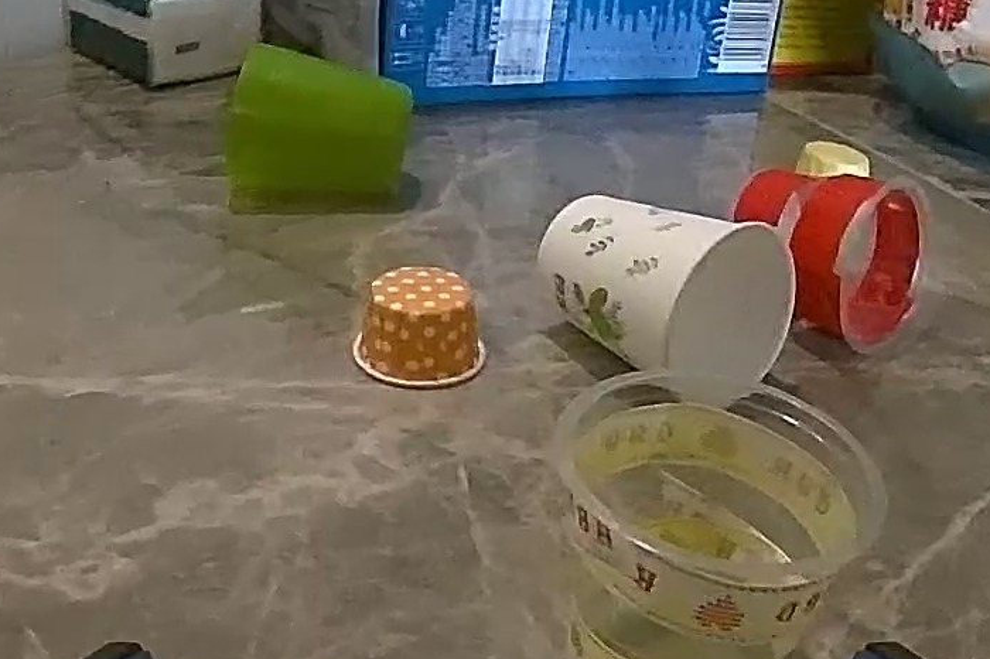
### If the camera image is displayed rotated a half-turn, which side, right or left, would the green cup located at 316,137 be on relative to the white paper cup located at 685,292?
right

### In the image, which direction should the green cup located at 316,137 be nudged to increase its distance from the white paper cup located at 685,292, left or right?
left

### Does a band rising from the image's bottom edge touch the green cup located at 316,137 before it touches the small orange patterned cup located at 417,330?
no

